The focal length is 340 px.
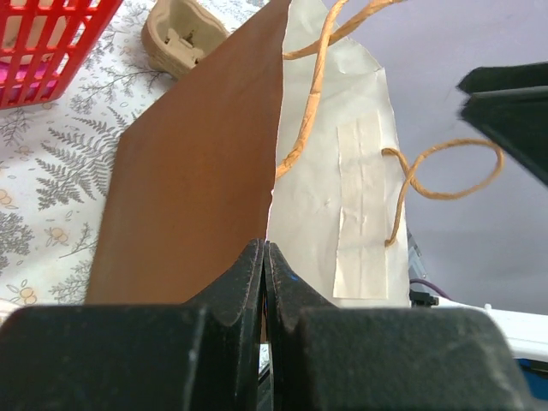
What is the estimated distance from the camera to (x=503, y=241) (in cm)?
62.0

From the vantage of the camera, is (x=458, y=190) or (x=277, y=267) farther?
(x=458, y=190)

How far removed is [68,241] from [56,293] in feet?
0.17

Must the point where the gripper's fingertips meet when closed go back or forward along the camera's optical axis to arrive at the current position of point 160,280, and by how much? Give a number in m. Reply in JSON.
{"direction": "forward", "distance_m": 0.070}

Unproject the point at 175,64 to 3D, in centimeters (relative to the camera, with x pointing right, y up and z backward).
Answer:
(-11.2, 17.4, -40.4)

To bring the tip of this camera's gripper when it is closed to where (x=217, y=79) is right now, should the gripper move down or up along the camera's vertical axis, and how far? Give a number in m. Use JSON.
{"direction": "up", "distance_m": 0.108}

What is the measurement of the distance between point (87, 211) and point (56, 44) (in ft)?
0.54

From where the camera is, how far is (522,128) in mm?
147

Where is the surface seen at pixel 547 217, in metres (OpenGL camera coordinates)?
(0.471, -0.016, -0.558)

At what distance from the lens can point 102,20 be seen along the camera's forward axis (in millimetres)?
251

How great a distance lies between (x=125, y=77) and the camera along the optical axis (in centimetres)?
42.3

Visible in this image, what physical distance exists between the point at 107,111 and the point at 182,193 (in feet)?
0.79

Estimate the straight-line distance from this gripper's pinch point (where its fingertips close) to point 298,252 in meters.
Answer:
0.13

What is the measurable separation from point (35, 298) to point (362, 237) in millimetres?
300

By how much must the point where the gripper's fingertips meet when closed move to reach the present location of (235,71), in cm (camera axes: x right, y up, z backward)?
(-2.0, 10.7, -6.7)

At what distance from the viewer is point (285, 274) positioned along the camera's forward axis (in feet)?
0.33

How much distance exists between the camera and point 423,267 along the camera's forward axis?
744mm

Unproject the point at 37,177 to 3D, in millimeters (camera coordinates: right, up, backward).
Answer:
(-232, 31, -335)

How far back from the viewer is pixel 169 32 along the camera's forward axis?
0.44 meters

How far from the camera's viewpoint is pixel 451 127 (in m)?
0.59

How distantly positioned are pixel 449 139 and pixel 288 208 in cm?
45.7

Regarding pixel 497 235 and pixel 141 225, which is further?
pixel 497 235

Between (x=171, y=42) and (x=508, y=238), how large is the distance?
25.83 inches

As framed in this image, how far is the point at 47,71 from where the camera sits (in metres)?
0.29

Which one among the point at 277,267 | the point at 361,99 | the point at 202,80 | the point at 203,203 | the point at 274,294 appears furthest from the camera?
the point at 361,99

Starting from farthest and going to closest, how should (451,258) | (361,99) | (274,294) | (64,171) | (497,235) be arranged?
1. (451,258)
2. (497,235)
3. (64,171)
4. (361,99)
5. (274,294)

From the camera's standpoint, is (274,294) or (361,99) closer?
(274,294)
